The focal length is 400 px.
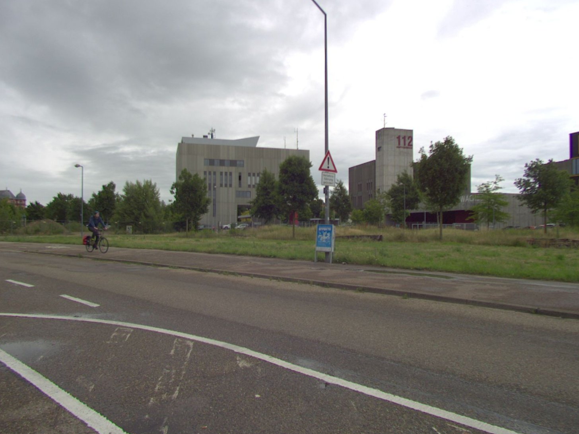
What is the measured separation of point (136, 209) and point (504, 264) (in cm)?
5822

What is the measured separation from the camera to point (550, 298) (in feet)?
22.2

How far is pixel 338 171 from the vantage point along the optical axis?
13603 mm

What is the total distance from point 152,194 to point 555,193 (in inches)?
2148

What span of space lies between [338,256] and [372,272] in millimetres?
3563

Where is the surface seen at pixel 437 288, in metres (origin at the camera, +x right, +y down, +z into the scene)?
(2.88, 1.35, 7.93)

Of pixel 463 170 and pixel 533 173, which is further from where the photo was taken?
pixel 533 173

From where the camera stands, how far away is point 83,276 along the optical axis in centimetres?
1071

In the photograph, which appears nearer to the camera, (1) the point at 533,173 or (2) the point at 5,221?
(1) the point at 533,173

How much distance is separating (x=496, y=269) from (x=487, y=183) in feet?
171

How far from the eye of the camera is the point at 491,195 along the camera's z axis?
56.4m

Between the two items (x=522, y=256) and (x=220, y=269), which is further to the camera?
(x=522, y=256)

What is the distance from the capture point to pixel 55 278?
10.5 meters

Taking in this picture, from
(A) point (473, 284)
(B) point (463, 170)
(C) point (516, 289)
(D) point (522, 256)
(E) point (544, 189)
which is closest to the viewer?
(C) point (516, 289)

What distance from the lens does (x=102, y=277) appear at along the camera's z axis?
10604 mm

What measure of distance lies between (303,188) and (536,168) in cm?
1976

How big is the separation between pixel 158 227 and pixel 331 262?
184 feet

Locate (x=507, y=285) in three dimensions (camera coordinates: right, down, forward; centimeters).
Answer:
(431, 132, 814)

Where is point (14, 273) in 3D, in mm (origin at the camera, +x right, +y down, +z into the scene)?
(-8342, 1673, 11587)

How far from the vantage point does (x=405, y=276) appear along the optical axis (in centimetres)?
982

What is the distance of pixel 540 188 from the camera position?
33.6m

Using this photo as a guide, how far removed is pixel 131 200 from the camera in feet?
205

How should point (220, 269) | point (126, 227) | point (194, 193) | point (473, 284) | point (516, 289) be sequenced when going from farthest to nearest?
point (126, 227) > point (194, 193) > point (220, 269) > point (473, 284) > point (516, 289)
